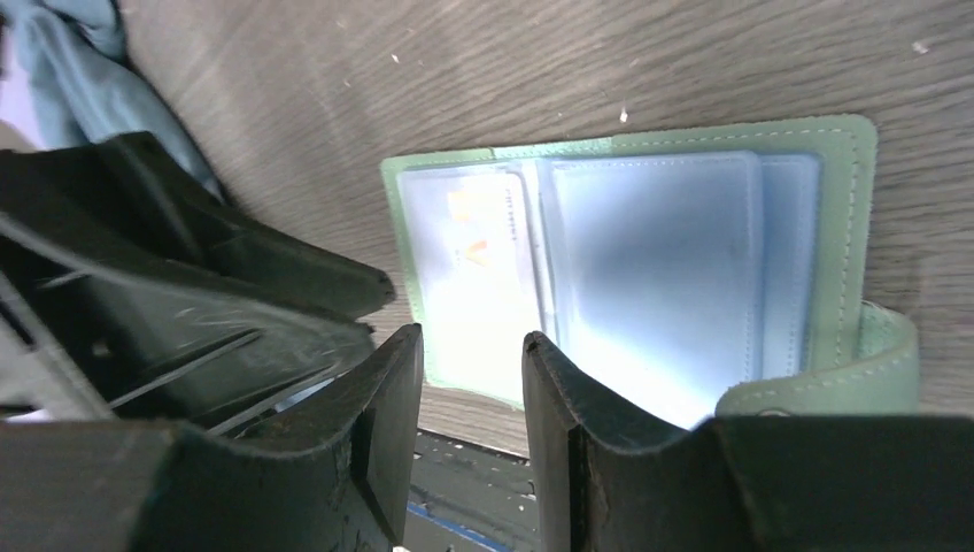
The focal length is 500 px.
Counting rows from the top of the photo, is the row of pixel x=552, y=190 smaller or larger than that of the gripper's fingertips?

Smaller

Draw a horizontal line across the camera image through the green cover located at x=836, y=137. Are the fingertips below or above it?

Below

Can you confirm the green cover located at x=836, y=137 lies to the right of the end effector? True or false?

True

